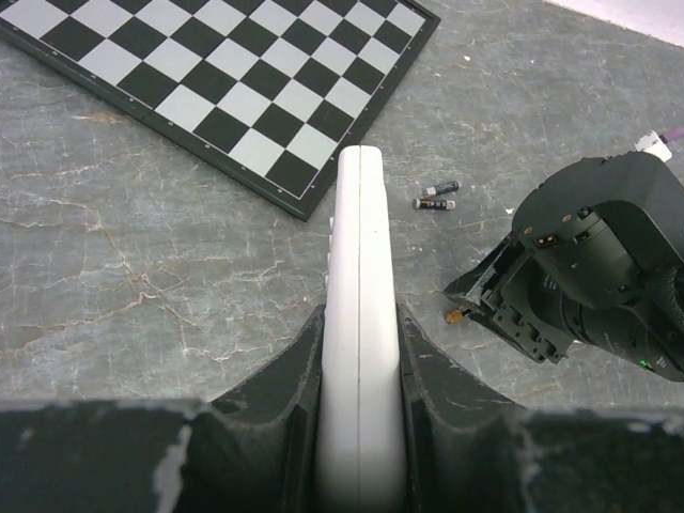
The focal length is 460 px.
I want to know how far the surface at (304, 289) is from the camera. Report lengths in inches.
about 15.4 in
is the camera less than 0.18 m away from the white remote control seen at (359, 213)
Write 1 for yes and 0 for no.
1
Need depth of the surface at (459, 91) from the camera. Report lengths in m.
about 0.520 m
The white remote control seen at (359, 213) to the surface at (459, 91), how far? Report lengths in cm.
about 44.2 cm
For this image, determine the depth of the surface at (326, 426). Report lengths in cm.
about 8.5 cm
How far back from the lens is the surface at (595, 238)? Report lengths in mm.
about 201 mm
